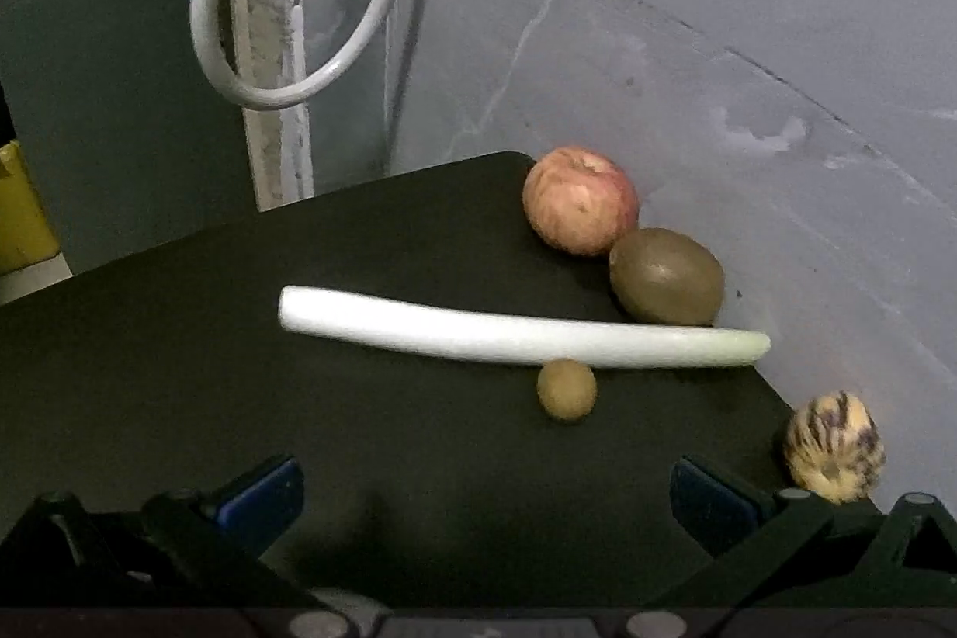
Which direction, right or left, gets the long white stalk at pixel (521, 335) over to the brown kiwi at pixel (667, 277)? right
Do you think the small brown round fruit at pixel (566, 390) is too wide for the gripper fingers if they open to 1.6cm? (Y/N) Y
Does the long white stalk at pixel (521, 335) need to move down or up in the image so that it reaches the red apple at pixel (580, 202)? up
